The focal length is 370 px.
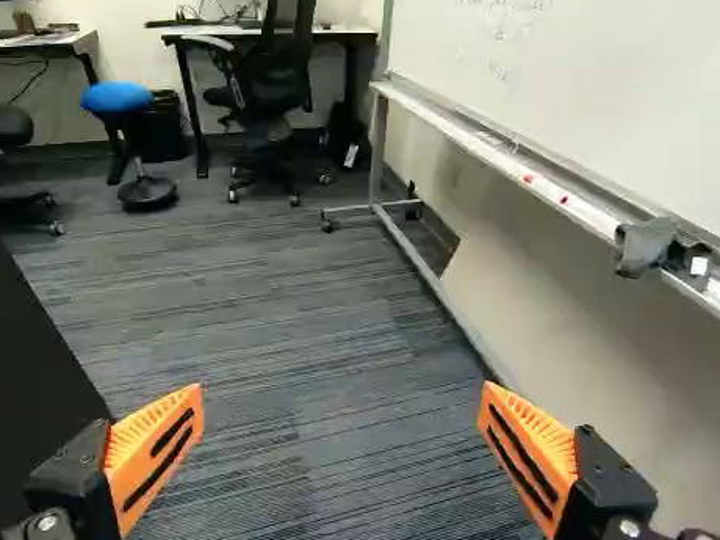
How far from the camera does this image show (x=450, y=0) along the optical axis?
1.176 m

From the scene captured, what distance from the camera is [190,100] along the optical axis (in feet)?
8.357

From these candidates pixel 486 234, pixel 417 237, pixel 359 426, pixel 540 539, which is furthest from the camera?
pixel 417 237

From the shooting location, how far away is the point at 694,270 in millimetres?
587

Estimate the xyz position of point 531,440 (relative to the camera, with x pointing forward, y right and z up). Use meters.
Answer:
(0.134, 0.062, -0.062)

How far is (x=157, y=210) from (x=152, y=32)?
124.3cm

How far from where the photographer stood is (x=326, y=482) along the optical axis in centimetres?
92.7

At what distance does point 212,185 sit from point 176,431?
8.143ft

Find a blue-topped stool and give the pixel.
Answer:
[132,121]

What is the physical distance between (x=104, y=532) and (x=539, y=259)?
1156mm

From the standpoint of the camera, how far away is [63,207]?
6.799 ft

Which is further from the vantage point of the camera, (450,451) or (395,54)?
(395,54)

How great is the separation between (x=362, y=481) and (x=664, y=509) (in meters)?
0.658

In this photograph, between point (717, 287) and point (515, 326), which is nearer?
point (717, 287)

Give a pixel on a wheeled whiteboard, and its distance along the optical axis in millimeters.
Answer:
(570,58), 795 millimeters

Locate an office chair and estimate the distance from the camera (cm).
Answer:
[271, 68], 191.9 cm

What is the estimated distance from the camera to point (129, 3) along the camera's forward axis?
2.334 metres

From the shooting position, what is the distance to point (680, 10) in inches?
23.66

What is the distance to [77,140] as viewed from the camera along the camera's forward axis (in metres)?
2.645

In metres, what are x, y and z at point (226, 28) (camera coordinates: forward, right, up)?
(2.298, -0.797, 1.412)
